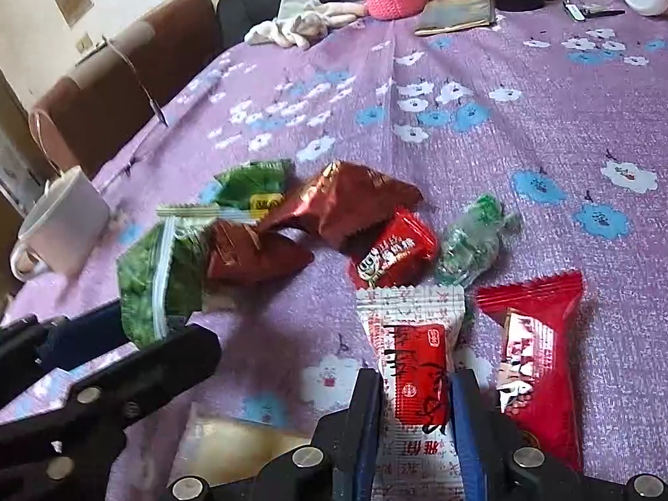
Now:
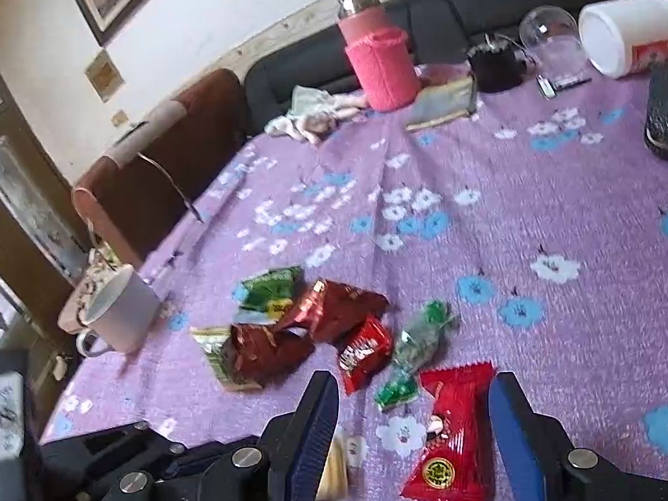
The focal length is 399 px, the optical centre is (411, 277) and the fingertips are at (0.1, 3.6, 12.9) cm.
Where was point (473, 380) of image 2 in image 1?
[556, 298]
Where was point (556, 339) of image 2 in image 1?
[649, 256]
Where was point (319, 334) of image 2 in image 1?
[328, 230]
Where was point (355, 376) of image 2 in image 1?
[381, 287]
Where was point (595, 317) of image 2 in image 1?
out of view
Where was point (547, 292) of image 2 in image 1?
[628, 202]
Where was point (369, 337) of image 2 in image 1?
[403, 237]
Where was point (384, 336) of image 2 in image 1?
[423, 235]
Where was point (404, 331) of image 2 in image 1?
[453, 229]
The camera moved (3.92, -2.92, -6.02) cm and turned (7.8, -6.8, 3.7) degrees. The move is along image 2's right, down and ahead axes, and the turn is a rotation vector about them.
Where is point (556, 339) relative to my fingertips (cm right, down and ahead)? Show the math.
Match in image 1: (649, 256)
Lens distortion: too large to triangulate
Depth by eye: about 18.9 cm
Right of the camera: about 7.3 cm
Down from the camera: about 3.1 cm
From the fingertips = (right, down, depth) - fingertips = (7.3, 3.1, 18.9) - (0.1, 3.6, 12.9) = (7.2, -0.5, 6.0) cm
Is that point where the fingertips would close? no
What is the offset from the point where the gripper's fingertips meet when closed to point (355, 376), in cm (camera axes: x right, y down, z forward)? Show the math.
Match in image 1: (381, 287)
Lens distortion: small
With the camera's turn undone = (381, 287) rotated by (-7.8, 6.8, -3.7) degrees = (431, 342)
Parallax in x = 431 - 355 = 76 px
Pixels from centre = 431 - 411 = 20 px
Depth = (focal length * move right - pixels from centre * move ahead) / parallax = (399 * 3.92 - 20 * (-6.02)) / 76 = (1564.08 - (-120.4)) / 76 = 1684.48 / 76 = 22.2 cm
Right of the camera: about -3.2 cm
Down from the camera: about 5.6 cm
From the fingertips = (right, down, depth) - fingertips = (-3.2, 5.6, 22.2) - (0.1, 3.6, 12.9) = (-3.3, 2.0, 9.3) cm
Is that point where the fingertips would close? no
